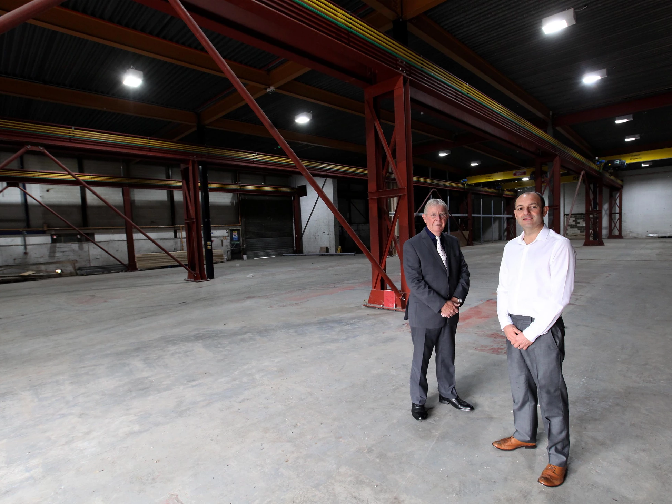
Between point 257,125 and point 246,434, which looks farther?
point 257,125

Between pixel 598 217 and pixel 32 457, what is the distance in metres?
27.1

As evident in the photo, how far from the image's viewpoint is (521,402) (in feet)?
7.34

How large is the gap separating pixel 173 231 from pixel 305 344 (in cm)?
1717

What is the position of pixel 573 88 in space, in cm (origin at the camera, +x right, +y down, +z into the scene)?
(774, -532, 1155)

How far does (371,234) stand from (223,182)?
16.5 metres

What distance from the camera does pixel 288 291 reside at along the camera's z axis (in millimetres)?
8741

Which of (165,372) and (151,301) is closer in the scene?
(165,372)

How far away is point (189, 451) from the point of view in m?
2.41

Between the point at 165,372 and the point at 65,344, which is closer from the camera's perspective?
the point at 165,372

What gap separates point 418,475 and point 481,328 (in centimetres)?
342

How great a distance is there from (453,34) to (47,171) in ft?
52.2

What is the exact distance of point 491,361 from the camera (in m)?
3.87

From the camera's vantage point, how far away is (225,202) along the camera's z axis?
829 inches

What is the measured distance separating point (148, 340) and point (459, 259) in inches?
178

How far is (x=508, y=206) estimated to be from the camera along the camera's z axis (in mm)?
32404

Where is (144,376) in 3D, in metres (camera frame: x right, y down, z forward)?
(-2.12, 1.37, 3.78)

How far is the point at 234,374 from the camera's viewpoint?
3715 millimetres

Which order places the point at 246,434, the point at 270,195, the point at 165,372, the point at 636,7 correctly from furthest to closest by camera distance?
1. the point at 270,195
2. the point at 636,7
3. the point at 165,372
4. the point at 246,434

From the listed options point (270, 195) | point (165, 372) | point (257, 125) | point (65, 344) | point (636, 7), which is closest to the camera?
point (165, 372)

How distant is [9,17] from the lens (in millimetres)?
2295

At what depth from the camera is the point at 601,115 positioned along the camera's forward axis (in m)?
13.4

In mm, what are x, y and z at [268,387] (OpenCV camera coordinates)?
(-663, 1328, 3372)
